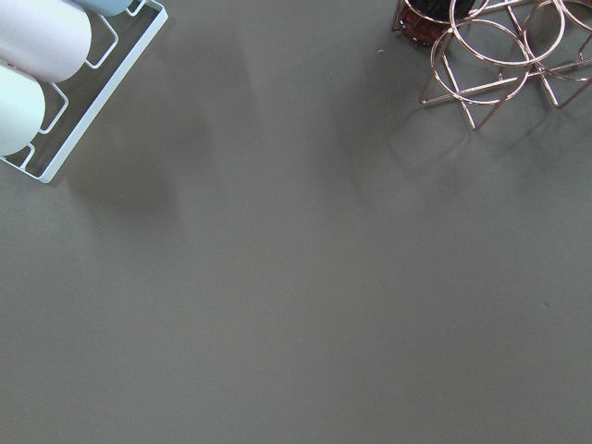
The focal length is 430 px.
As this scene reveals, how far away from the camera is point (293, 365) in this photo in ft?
1.269

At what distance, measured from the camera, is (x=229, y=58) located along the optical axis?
464mm

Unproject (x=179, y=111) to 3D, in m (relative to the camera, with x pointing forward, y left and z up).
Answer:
(0.452, 0.122, 0.119)

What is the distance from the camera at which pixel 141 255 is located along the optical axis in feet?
1.367

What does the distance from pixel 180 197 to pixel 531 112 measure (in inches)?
14.32

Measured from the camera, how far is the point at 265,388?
0.383m

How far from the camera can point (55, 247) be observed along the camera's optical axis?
1.386ft

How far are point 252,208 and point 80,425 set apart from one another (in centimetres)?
24.9

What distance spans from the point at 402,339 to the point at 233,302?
0.159 metres

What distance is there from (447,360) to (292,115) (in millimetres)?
279

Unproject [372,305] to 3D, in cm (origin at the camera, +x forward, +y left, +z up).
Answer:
(39.6, -7.0, -7.5)

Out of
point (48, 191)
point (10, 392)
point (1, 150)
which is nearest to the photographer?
point (1, 150)

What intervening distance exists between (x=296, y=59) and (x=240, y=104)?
0.078m

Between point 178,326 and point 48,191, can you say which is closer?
point 178,326

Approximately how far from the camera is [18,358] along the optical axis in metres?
0.398

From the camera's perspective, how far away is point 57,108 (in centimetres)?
45.3

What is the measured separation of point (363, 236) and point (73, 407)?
308 millimetres

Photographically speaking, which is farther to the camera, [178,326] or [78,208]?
[78,208]

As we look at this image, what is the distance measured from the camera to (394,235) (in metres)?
0.411

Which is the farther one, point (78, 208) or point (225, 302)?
point (78, 208)

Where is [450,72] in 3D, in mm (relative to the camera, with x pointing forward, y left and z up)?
(446, -159, 158)

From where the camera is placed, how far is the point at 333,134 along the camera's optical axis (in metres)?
0.438

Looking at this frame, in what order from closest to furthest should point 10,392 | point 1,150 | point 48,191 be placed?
point 1,150 < point 10,392 < point 48,191
